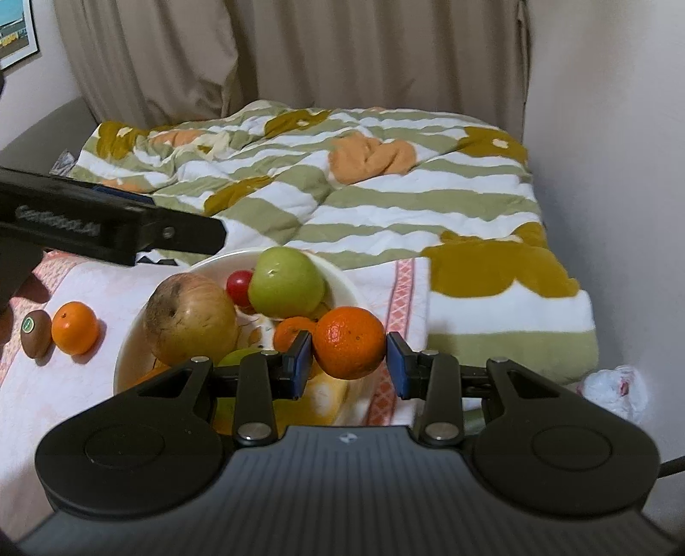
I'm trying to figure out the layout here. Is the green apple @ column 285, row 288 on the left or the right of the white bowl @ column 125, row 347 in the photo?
Right.
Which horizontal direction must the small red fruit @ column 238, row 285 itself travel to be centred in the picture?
Right.
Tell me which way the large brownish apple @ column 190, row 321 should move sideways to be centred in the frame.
Right.
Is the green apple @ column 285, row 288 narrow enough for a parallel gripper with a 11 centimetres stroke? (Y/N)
Y.
